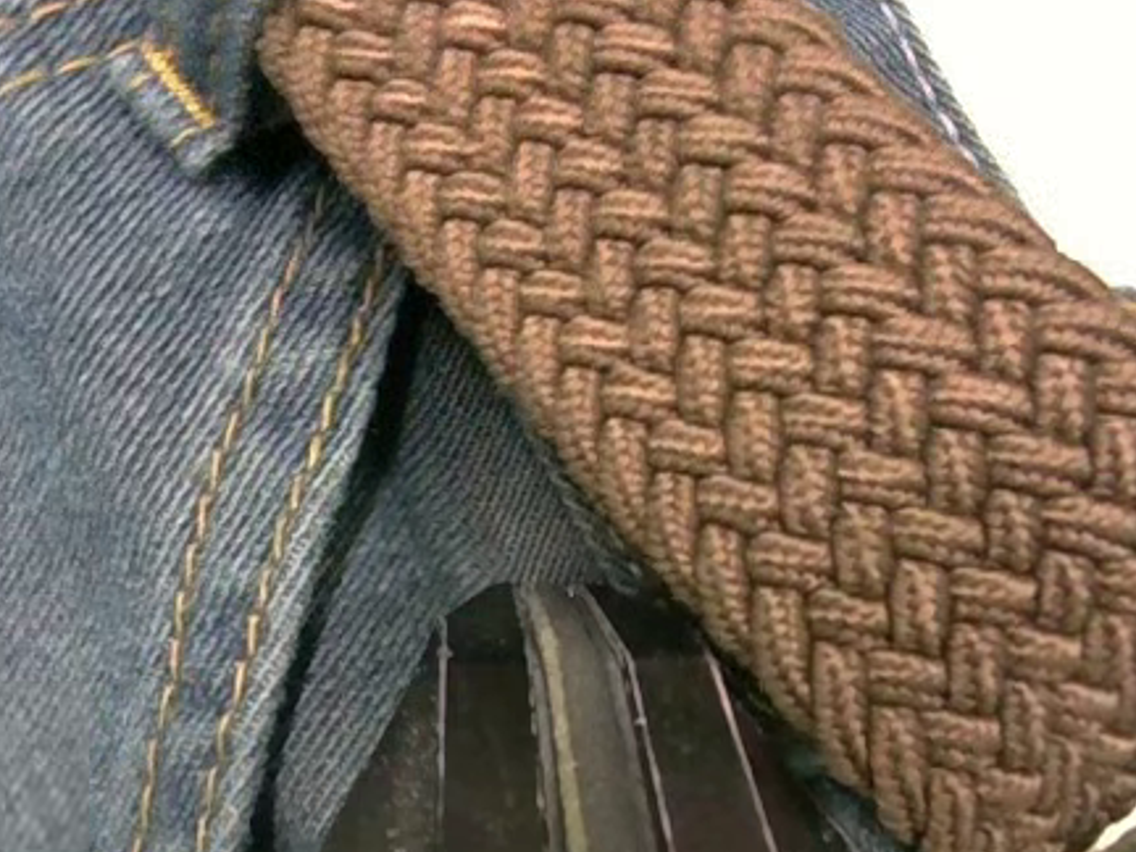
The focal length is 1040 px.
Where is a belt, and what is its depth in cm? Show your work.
Pixel: (803, 422)
Edges: (596, 504), (971, 166)
Span in the image = √((971 - 596)² + (504 - 166)²) = 505 px
Physical span ≈ 3.5 cm
Depth = focal length × physical span / span in the image = 1040 × 3.5 / 505 = 7.2 cm
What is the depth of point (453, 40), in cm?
7.5
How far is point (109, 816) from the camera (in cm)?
8.5
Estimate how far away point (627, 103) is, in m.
0.074
